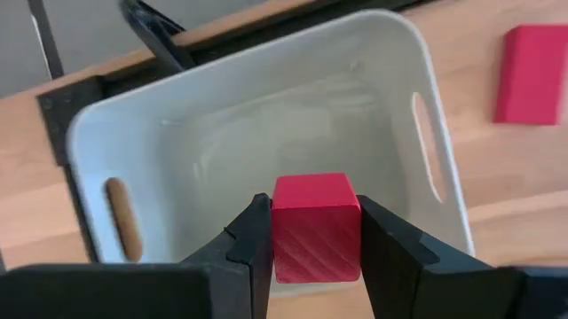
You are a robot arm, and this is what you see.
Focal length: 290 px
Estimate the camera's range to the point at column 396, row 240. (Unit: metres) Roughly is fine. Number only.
0.07
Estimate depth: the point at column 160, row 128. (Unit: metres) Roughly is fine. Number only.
0.22
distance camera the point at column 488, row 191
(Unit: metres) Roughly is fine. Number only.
0.20
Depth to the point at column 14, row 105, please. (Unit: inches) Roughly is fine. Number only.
10
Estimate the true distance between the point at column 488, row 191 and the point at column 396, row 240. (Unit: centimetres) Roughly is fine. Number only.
18
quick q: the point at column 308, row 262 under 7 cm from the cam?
No.
